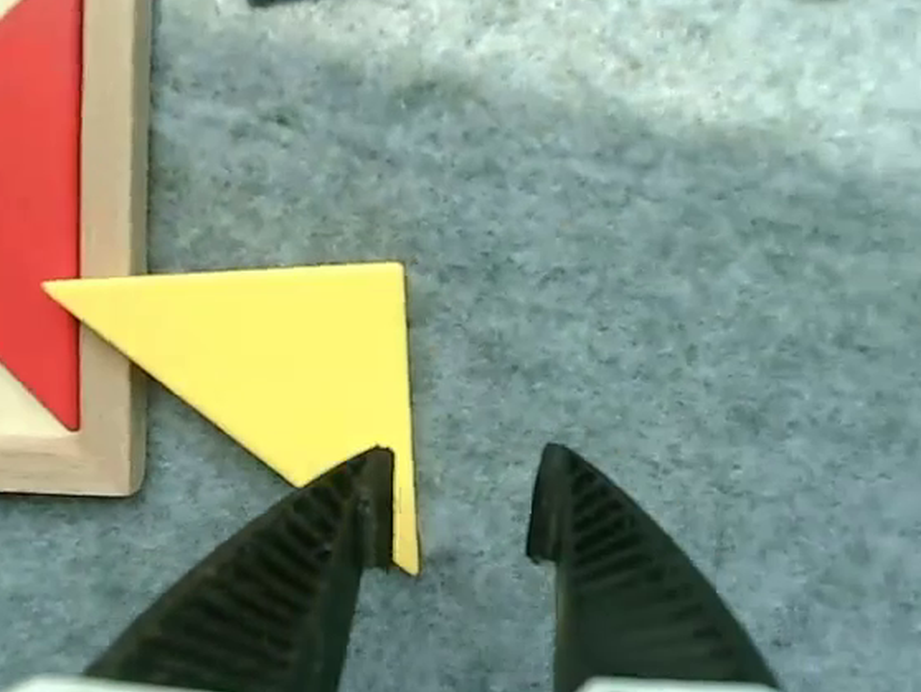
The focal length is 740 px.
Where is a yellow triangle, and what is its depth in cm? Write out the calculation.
Location: (288, 357)
Opposite edges: (228, 432), (356, 264)
Span in pixels = sqrt((356 - 228)^2 + (432 - 264)^2) = 211 px
Real span ≈ 4.4 cm
Depth = focal length * real span / span in pixels = 740 * 4.4 / 211 = 15.4 cm
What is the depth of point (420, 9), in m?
0.154
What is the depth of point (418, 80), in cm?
15.6
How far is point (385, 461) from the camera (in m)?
0.121
